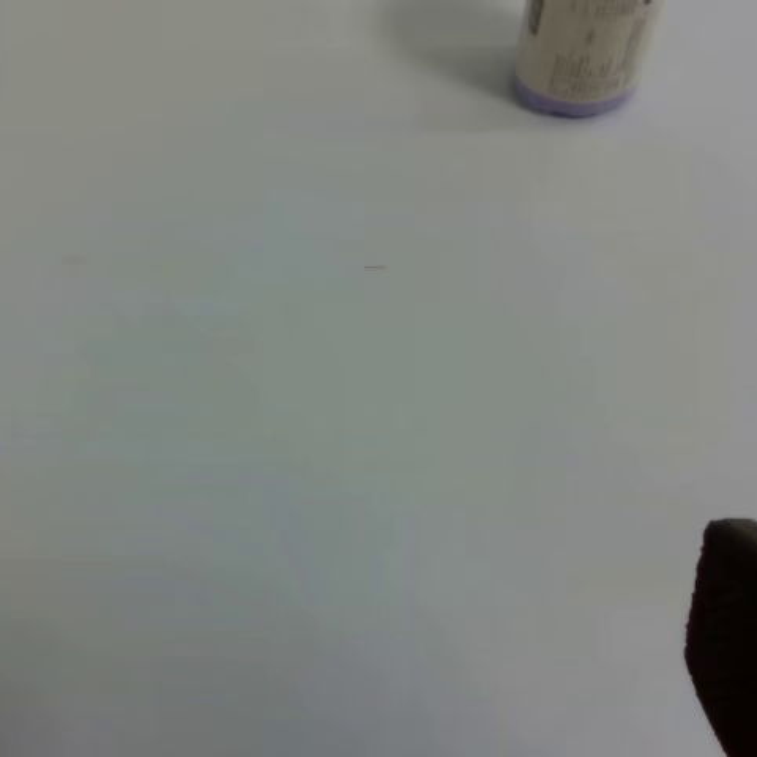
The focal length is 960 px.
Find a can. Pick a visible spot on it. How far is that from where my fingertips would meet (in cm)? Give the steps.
Where the fingertips would meet: at (297, 604), depth ≈ 12.0 cm
Can: at (584, 48), depth ≈ 45.1 cm
Forward = object depth − fingertip depth = 45.1 − 12.0 = 33.1 cm
Right of the fingertips ≈ 14.3 cm
Down from the fingertips ≈ -18.2 cm
Distance = √(forward² + right² + down²) = √(33.1² + 14.3² + (-18.2)²) = 40.4 cm
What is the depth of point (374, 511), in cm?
38.0
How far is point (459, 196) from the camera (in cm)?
46.8
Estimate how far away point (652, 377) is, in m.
0.409
